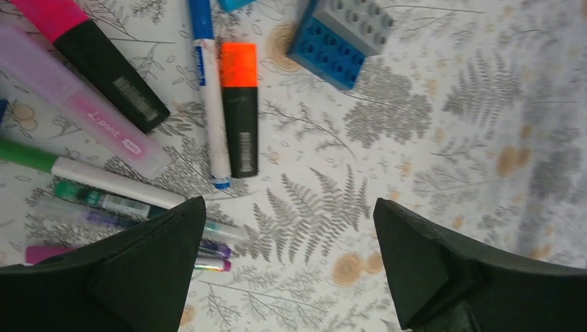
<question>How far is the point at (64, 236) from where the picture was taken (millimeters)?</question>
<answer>206 millimetres</answer>
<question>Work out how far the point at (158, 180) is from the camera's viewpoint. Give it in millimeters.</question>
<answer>229 millimetres</answer>
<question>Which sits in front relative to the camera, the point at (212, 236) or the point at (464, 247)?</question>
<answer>the point at (464, 247)</answer>
